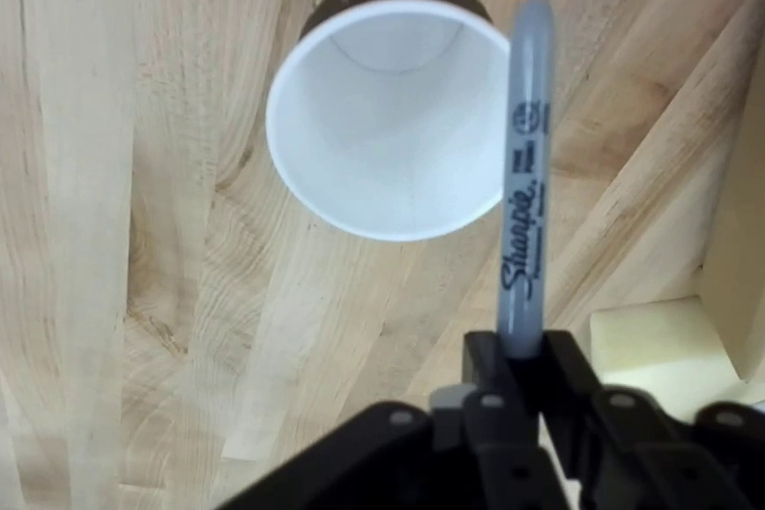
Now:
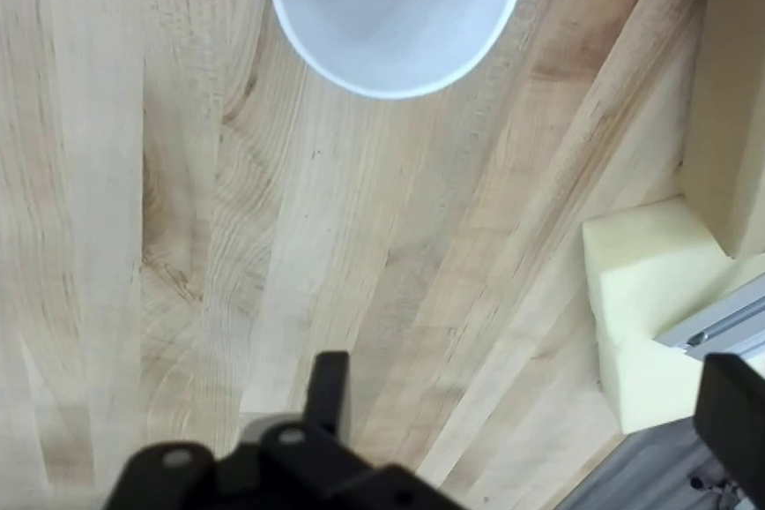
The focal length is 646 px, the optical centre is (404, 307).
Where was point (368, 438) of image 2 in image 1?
hidden
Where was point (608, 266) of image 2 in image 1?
[614, 363]
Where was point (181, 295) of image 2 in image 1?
[165, 346]
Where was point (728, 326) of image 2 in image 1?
hidden
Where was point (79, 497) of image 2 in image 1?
out of view
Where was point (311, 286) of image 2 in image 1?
[301, 348]
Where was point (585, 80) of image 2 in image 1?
[604, 179]
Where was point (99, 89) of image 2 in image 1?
[86, 149]
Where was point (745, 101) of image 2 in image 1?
out of view
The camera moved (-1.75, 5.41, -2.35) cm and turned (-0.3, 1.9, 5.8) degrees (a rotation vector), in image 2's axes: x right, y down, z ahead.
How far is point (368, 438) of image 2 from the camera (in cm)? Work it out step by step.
Same point in image 1: hidden, so can't triangulate
Depth ≈ 70.2 cm
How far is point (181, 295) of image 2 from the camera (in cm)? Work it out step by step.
Same point in image 1: (165, 346)
Lens distortion: small
Without the rotation = (165, 346) rotated by (0.3, -1.9, -5.8) degrees = (146, 368)
Shift in y = 368 − 295 = 73 px
Pixels from centre = 368 − 307 = 61 px
Depth = (focal length × move down − pixels from centre × move ahead) / shift = (646 × 5.41 − 61 × (-2.35)) / 73 = (3494.86 − (-143.35)) / 73 = 3638.21 / 73 = 49.8 cm
